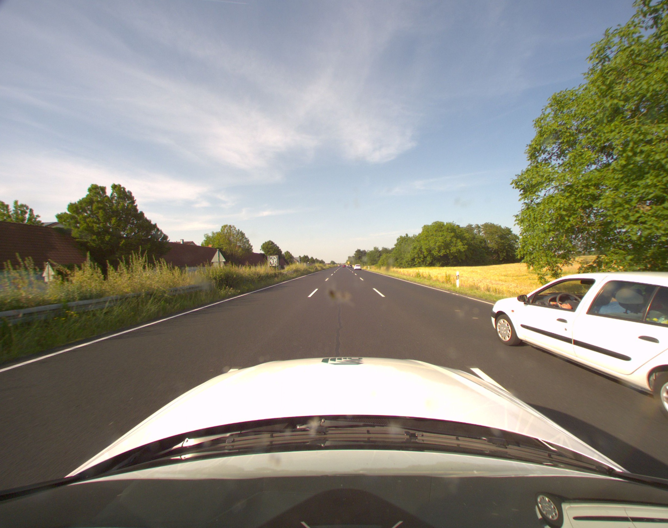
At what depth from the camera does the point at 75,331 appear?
5.59 metres

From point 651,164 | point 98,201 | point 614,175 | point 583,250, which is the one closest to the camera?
point 651,164

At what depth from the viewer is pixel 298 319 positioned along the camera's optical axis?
6.96 m

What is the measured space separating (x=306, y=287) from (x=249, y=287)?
11.8 ft

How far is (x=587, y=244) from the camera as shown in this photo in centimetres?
993

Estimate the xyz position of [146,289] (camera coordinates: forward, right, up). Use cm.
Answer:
(866, -667, -91)

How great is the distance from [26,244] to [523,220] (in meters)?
35.8

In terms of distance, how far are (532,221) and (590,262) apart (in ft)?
11.3

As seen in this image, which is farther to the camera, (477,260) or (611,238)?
(477,260)

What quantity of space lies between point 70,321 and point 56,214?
1162 inches

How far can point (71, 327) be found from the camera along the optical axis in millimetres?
5542

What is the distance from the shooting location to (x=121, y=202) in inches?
1089

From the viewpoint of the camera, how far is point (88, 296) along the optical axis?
6639 mm

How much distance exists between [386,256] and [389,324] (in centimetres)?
7163

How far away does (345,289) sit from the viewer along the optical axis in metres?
14.8

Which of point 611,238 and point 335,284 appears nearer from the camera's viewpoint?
point 611,238

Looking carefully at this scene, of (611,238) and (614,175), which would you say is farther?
(611,238)

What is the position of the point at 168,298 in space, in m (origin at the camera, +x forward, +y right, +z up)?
(9.10, -6.19, -1.31)

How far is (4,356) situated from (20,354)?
0.16 metres

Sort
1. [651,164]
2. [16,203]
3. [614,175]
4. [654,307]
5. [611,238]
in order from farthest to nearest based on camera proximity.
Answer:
[16,203], [611,238], [614,175], [651,164], [654,307]

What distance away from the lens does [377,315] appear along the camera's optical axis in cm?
726

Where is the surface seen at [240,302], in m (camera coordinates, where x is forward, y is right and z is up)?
(10.53, -4.12, -1.65)

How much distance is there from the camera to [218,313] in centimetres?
803
